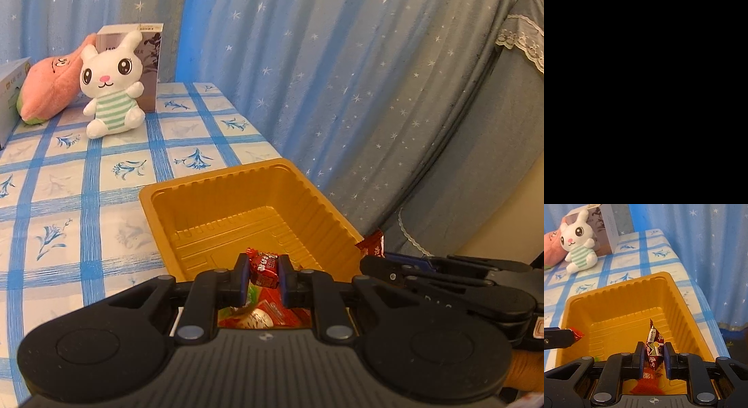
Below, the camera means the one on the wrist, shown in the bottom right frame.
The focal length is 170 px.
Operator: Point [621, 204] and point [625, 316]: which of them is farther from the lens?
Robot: Point [621, 204]
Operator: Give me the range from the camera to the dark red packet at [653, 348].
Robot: 13.1 centimeters
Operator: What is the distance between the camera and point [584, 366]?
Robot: 8.2 centimeters
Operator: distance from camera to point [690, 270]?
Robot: 82.2 centimeters
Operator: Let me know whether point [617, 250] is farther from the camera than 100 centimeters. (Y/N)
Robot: N
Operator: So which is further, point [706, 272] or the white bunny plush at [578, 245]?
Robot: Point [706, 272]
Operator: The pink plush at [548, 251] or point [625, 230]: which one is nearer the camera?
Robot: The pink plush at [548, 251]
